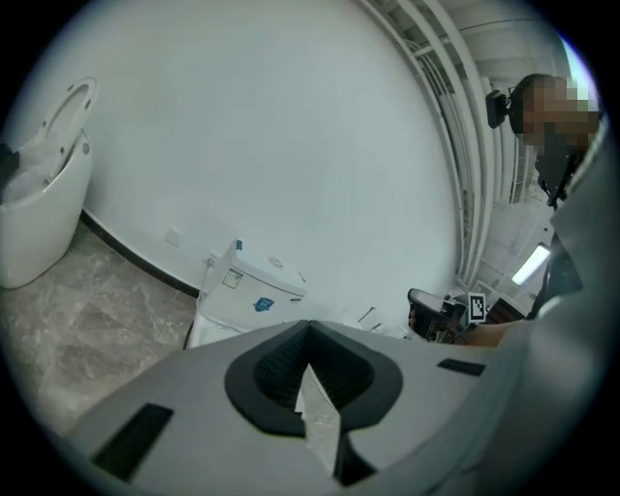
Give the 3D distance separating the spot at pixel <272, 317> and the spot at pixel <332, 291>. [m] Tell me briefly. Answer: About 0.84 metres apart.
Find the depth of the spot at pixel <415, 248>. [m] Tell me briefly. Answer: That's 1.62 metres.
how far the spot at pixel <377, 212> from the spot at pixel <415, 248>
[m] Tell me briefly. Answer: Around 0.94 metres, point to point.
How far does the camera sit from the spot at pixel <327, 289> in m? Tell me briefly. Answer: Approximately 1.30 metres.
